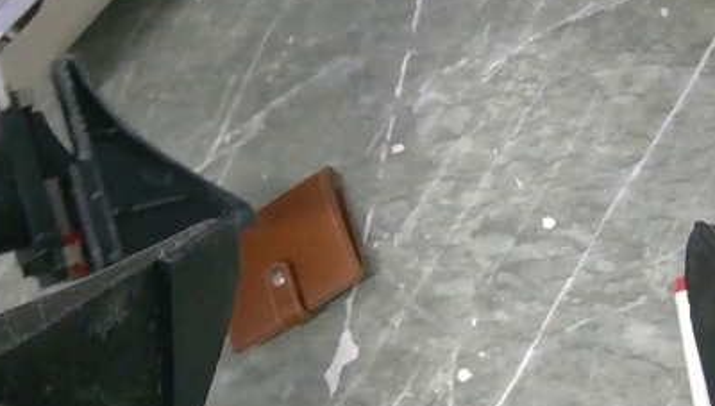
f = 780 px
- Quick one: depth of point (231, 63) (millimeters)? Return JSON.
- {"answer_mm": 582}
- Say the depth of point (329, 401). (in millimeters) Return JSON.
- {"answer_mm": 476}
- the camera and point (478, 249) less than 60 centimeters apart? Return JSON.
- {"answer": true}
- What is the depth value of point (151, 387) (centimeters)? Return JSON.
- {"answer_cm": 12.1}
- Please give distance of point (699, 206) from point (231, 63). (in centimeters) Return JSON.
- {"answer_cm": 35.3}
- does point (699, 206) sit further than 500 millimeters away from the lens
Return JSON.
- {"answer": false}
